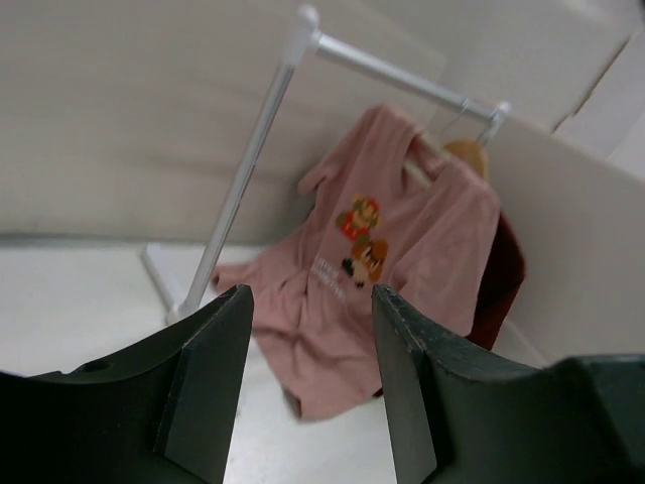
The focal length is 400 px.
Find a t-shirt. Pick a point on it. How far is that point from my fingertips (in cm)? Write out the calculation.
Where the fingertips would meet: pixel (309, 290), depth ≈ 14.9 cm
T-shirt: pixel (403, 242), depth ≈ 74.0 cm
Ahead = object depth - fingertip depth = 74.0 - 14.9 = 59.1 cm
Right of the fingertips ≈ 15.3 cm
Down from the fingertips ≈ -2.6 cm
Total distance = √(ahead² + right² + down²) = √(59.1² + 15.3² + (-2.6)²) = 61.1 cm
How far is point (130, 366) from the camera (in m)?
0.073
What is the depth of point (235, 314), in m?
0.124
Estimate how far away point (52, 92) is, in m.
0.566
